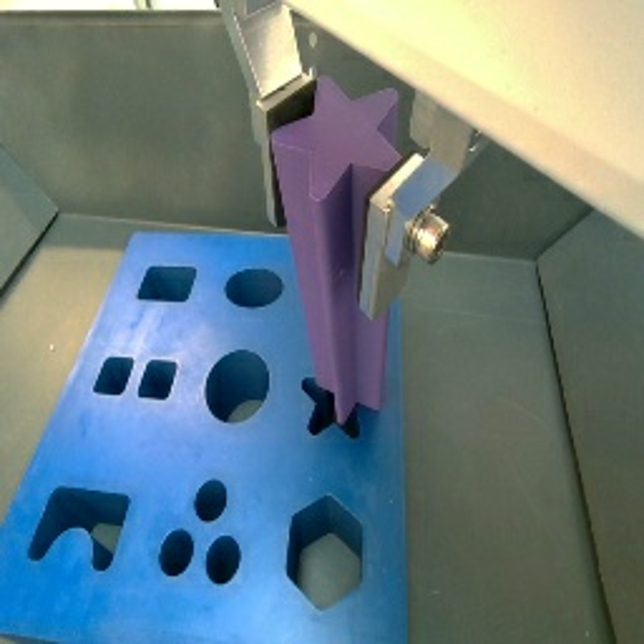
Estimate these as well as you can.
[INFO] camera range to the spot at pixel 444,532: 26 cm
[INFO] depth reading for the spot at pixel 104,59: 35 cm
[INFO] nearer item, the spot at pixel 313,542 vs the spot at pixel 383,345: The spot at pixel 383,345
[INFO] measured distance the spot at pixel 313,542 to the spot at pixel 227,177: 26 cm
[INFO] nearer to lens (the spot at pixel 449,592 / the spot at pixel 227,177): The spot at pixel 449,592
[INFO] dist the spot at pixel 383,345 to the spot at pixel 444,532: 13 cm
[INFO] est. distance the spot at pixel 449,592 to the spot at pixel 270,408: 14 cm
